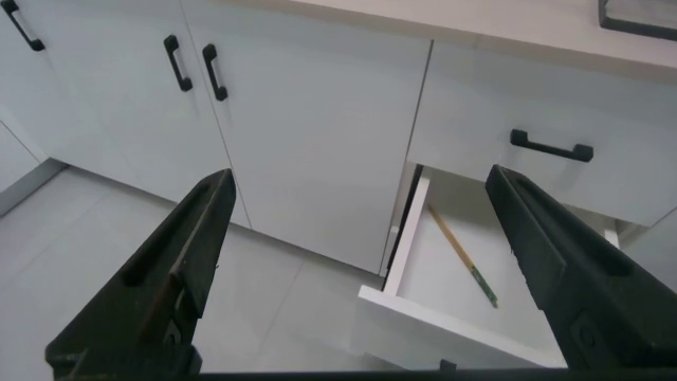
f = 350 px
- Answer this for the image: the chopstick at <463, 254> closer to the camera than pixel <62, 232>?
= Yes
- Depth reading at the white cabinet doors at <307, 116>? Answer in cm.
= 56.7
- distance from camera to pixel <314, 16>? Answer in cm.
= 42.3
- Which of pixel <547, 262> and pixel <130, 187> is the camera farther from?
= pixel <130, 187>
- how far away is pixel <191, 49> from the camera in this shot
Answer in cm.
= 55.3
